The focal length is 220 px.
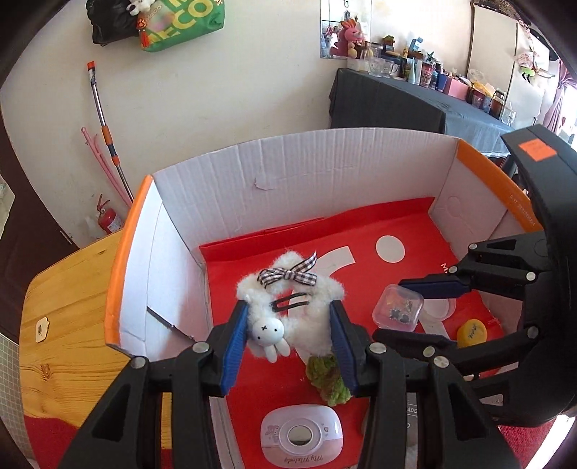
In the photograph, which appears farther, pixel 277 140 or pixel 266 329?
pixel 277 140

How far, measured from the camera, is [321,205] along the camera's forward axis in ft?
0.608

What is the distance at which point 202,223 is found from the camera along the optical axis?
0.159 m

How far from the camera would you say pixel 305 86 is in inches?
35.03

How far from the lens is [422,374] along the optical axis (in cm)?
6.1

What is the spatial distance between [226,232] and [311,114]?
1137 millimetres

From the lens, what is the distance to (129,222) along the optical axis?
89 mm

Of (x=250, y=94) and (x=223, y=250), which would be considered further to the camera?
(x=250, y=94)

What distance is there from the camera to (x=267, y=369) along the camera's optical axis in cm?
14.7

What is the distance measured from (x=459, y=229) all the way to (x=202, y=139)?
1.108 m

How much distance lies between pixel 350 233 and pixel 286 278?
0.117m

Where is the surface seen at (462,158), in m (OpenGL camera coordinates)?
(0.174, 0.092, -0.156)

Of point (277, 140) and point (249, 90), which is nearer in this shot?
point (277, 140)

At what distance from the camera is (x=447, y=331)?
149 millimetres

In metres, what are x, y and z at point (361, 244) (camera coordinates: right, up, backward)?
(0.071, 0.006, -0.209)

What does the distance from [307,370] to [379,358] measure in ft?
0.261

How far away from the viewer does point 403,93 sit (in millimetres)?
563

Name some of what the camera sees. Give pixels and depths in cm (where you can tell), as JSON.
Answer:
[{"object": "green bag", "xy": [180, 21]}, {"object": "cardboard box", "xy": [324, 169], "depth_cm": 16.0}]
